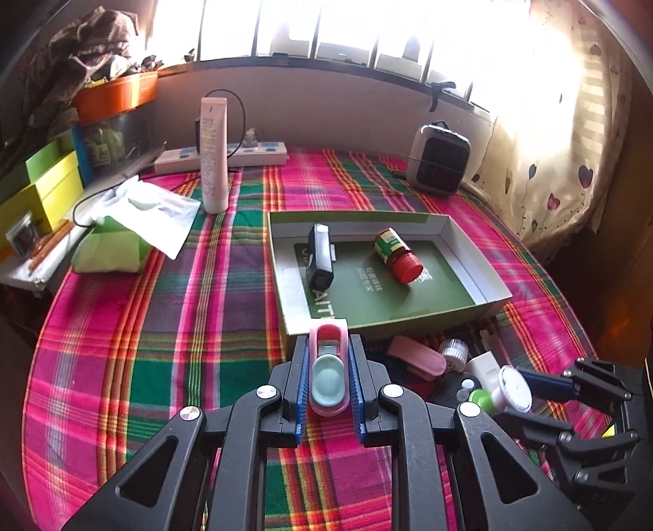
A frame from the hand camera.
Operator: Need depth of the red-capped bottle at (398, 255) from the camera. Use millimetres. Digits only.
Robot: 247
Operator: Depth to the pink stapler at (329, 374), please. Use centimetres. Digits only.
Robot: 10.5
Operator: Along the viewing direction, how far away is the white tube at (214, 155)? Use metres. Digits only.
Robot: 0.240
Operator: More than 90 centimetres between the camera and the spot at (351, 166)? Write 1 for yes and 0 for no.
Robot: 0
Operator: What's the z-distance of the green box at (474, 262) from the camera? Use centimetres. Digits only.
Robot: 27.4
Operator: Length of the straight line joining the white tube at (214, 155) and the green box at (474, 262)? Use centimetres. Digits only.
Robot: 33.3
